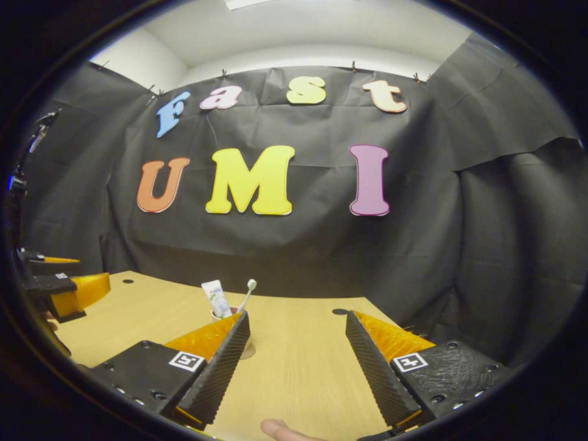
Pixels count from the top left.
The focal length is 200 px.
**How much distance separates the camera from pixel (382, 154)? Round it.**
About 70 cm

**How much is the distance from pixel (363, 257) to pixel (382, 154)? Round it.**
About 47 cm

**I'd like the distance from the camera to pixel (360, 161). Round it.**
About 71 cm

